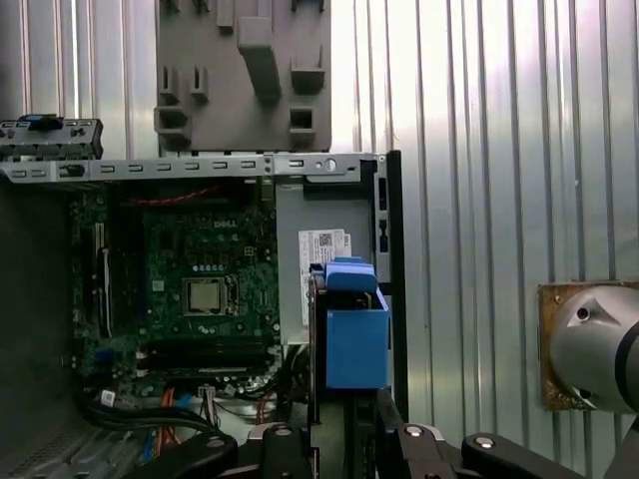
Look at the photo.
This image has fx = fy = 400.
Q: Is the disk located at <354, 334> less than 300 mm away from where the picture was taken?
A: yes
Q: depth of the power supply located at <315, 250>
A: The power supply located at <315, 250> sits 325 mm from the camera.
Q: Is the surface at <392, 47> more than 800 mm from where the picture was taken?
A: no
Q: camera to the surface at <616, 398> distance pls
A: Relative to the camera, the surface at <616, 398> sits at a depth of 401 mm.
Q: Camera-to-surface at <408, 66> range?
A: The z-distance from the camera to the surface at <408, 66> is 487 mm.
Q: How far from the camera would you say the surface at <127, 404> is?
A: The surface at <127, 404> appears at a camera distance of 401 mm.
